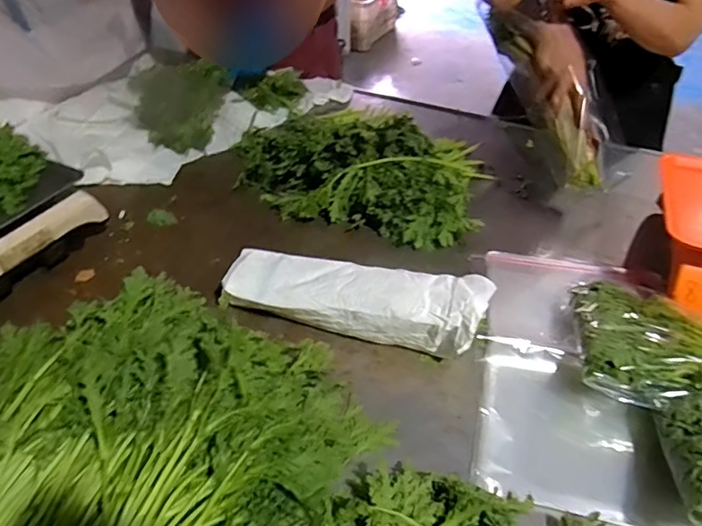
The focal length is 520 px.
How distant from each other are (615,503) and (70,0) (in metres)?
1.321

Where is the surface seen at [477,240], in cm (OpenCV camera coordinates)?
(19.8, -3.6, 81.8)

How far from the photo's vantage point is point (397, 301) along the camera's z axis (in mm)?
622

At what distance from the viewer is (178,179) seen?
951 mm

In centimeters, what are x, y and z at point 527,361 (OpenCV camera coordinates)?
(21.6, 12.1, 63.7)

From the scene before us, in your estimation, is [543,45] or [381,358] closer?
[381,358]

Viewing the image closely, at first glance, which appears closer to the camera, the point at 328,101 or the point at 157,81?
the point at 157,81

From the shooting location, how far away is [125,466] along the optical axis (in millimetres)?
447

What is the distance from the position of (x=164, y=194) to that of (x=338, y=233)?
320 millimetres

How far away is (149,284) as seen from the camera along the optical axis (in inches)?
24.37

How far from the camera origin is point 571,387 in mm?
640

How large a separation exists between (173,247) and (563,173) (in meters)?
0.608

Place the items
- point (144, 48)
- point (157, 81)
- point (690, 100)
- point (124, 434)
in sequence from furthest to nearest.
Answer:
point (690, 100) > point (144, 48) > point (157, 81) > point (124, 434)

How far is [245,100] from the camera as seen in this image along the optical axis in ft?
3.680

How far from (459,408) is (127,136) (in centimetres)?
82.6

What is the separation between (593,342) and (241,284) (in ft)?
1.400

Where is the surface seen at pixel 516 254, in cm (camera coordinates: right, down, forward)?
(25.2, -1.3, 79.6)

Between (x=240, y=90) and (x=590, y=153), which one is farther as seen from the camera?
(x=240, y=90)

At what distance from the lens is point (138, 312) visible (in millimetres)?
595

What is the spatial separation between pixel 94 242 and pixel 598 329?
0.731m

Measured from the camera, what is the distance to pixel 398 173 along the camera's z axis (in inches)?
31.95

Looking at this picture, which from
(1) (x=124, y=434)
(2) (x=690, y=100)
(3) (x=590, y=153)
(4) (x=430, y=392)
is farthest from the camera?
(2) (x=690, y=100)

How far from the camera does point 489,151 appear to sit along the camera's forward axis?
1033 mm
